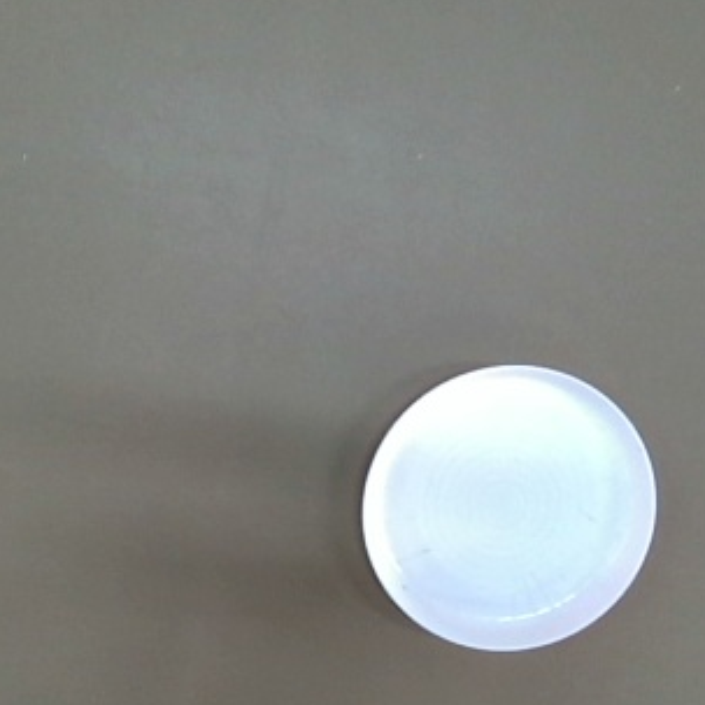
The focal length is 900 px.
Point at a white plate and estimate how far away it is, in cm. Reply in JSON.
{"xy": [510, 494], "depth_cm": 58.0}
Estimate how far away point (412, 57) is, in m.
0.540
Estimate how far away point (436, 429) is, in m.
0.573
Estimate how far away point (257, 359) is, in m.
0.570
